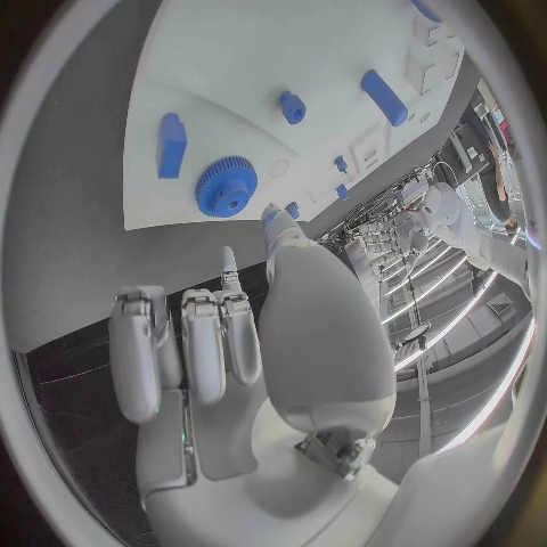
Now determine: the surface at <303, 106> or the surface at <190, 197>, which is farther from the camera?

The surface at <190, 197>, it's more distant.

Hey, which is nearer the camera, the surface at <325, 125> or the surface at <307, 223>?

It's the surface at <325, 125>.

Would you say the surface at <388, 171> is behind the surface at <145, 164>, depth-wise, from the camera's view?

yes

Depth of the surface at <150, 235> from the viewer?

5.8 inches from the camera.

